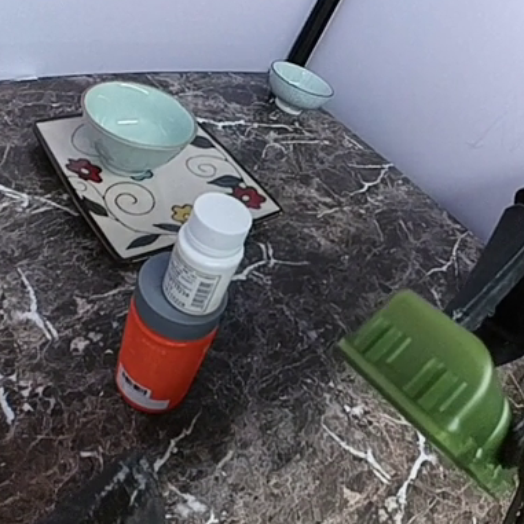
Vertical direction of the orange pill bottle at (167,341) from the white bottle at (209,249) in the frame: down
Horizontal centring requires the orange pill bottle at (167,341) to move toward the right.
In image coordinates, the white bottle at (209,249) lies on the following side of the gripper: left.
